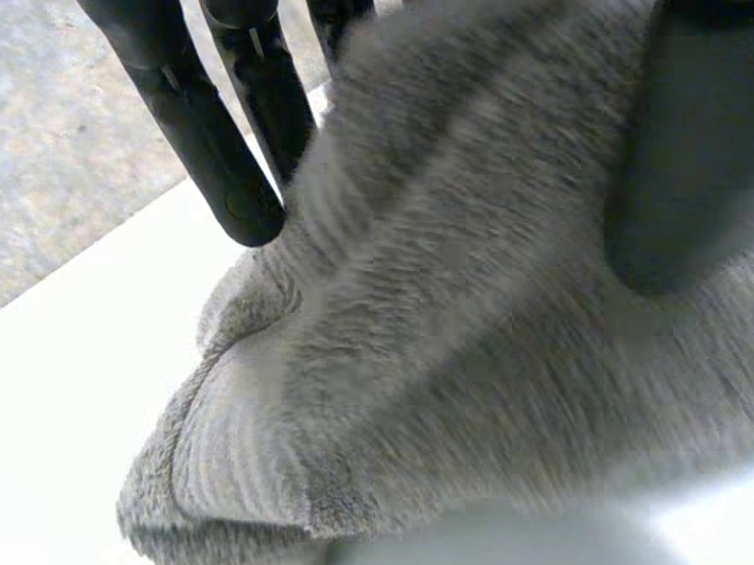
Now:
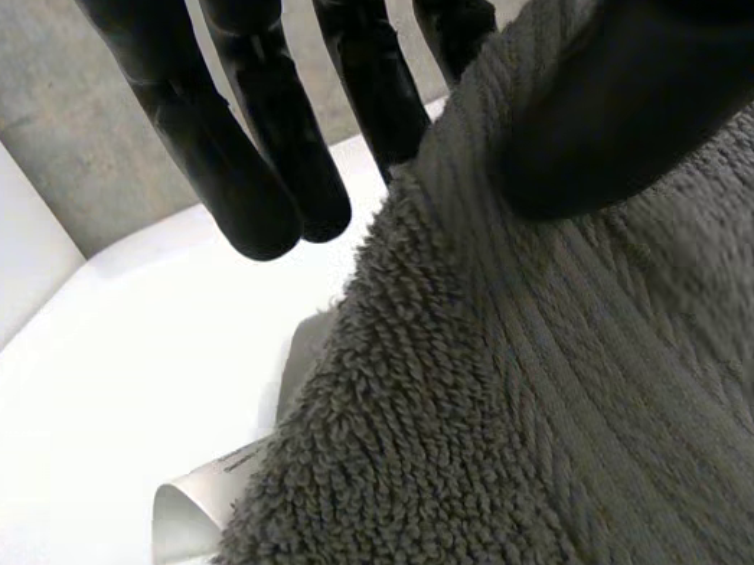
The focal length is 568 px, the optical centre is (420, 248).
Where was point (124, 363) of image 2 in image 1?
out of view
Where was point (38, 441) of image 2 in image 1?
out of view
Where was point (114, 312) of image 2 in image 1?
out of view
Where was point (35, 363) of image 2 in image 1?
out of view
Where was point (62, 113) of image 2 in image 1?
out of view
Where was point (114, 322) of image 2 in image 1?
out of view
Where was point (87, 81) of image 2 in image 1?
out of view
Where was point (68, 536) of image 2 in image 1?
out of view
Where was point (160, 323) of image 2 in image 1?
out of view
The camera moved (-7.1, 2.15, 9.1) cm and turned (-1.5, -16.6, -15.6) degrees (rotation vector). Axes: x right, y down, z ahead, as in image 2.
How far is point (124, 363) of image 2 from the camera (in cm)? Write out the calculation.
Match in image 1: out of view, so can't triangulate
Estimated depth: about 30.6 cm
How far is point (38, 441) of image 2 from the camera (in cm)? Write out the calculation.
Match in image 1: out of view, so can't triangulate
Estimated depth: about 26.5 cm
